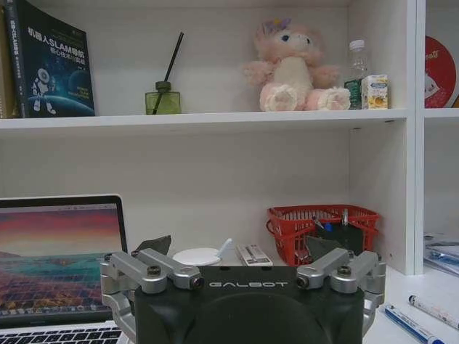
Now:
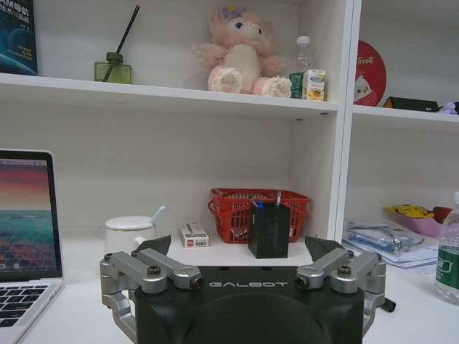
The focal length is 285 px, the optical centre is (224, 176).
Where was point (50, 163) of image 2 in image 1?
[119, 205]
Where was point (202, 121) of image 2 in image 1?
[253, 139]
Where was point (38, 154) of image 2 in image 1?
[108, 197]
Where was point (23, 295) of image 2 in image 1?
[103, 339]
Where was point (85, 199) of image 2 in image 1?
[144, 226]
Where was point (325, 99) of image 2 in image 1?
[389, 106]
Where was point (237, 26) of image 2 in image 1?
[284, 39]
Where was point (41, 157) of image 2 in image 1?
[110, 200]
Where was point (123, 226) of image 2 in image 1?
[191, 262]
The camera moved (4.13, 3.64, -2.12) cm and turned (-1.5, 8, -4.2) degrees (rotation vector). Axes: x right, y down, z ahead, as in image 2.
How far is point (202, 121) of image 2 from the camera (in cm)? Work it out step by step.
Same point in image 1: (253, 139)
Lens distortion: small
Without the rotation = (253, 139) rotated by (1.5, -8, 4.2) degrees = (216, 132)
Shift in x = 216 - 202 = 14 px
Pixels from centre = 216 - 224 = -8 px
Depth = (focal length · move right - pixels from centre · move ahead) / shift = (285 · 4.13 - (-8) · (-2.12)) / 14 = (1177.05 - 16.96) / 14 = 1160.09 / 14 = 82.9 cm
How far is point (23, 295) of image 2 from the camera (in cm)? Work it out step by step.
Same point in image 1: (103, 339)
Lens distortion: small
Without the rotation = (103, 339) rotated by (1.5, -8, 4.2) degrees = (43, 330)
Shift in y = 330 - 295 = 35 px
Pixels from centre = 330 - 176 = 154 px
Depth = (focal length · move down - pixels from centre · move ahead) / shift = (285 · 3.64 - 154 · (-2.12)) / 35 = (1037.4 - (-326.48)) / 35 = 1363.88 / 35 = 39.0 cm
